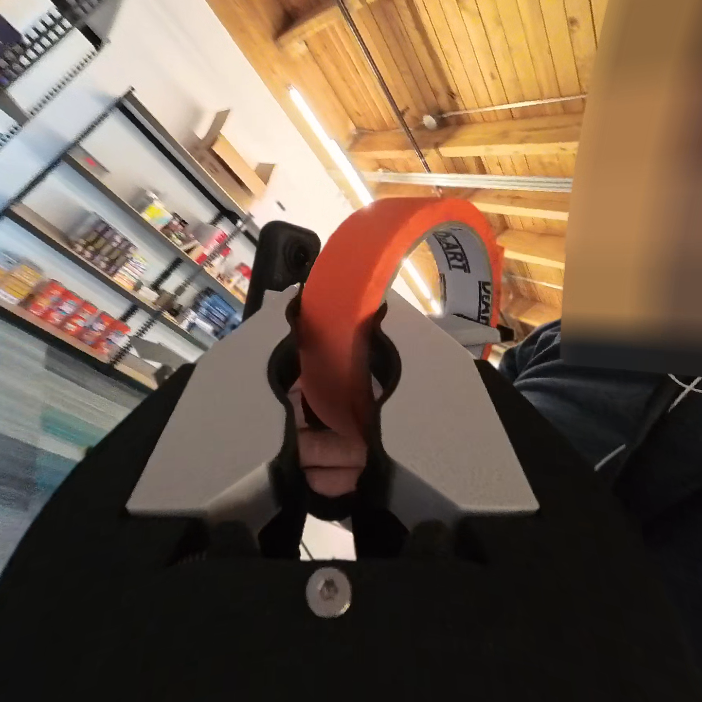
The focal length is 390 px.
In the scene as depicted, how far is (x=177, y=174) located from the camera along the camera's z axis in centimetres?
339.6

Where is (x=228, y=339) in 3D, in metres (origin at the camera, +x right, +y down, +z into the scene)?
(-0.032, -0.004, 0.102)

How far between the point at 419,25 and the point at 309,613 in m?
3.515

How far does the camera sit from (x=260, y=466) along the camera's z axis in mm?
71

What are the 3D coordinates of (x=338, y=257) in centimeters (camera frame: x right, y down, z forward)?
(-0.4, -3.0, 11.8)

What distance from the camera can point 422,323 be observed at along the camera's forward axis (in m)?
0.109

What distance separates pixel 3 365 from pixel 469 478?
2981 mm

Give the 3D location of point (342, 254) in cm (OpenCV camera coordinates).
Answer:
(-0.3, -3.0, 11.8)

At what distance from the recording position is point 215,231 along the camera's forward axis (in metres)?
3.309

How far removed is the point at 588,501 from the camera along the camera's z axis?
0.223 feet

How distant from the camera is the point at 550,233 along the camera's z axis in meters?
3.606

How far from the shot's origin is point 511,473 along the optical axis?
7.2 cm

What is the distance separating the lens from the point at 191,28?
3.025 m

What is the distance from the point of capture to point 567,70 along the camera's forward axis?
2262 mm

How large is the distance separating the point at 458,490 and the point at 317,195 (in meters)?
4.585
